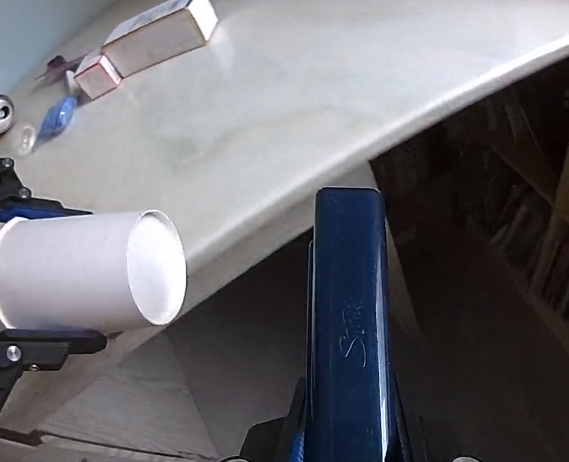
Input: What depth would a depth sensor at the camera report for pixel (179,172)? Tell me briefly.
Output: About 28.8 centimetres from the camera.
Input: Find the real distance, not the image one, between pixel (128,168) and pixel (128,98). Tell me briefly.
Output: Close to 11.6 centimetres.
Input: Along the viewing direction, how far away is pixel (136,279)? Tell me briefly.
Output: 16.9 centimetres or so.
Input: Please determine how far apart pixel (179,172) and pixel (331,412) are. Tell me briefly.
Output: Approximately 23.1 centimetres.
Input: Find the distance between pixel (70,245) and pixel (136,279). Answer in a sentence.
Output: The distance is about 3.8 centimetres.
